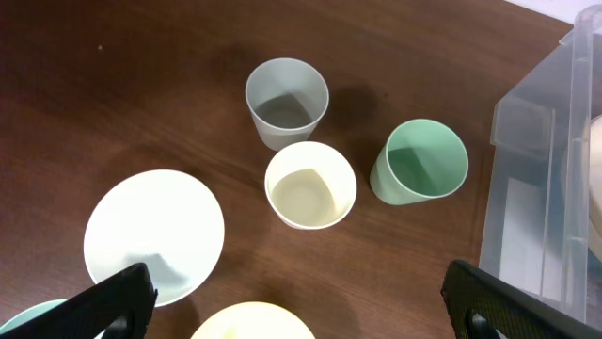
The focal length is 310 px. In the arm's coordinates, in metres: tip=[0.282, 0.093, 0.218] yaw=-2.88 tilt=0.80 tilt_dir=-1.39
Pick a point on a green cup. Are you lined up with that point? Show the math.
Green cup: pixel (419, 173)
Where the gripper would land if lowered vertically: (280, 277)
Gap right in the image ~ 0.154 m
Gap up in the image ~ 0.112 m
Image right, in the arm's axes = (cos(yaw), sin(yaw)) = (cos(-2.88), sin(-2.88)) = (-0.966, -0.259)
Image up, in the arm's axes = (-sin(yaw), cos(yaw)) = (0.259, -0.966)
Move = gap right * image right + gap up * image up = 0.154 * (-0.966, -0.259) + 0.112 * (0.259, -0.966) = (-0.120, -0.148) m
Target = tip + move = (0.282, 0.093) + (-0.120, -0.148) = (0.162, -0.055) m
Distance to move = sqrt((-0.120)**2 + (-0.148)**2) = 0.191 m
Lined up (within 0.02 m)? 0.191 >= 0.02, so no
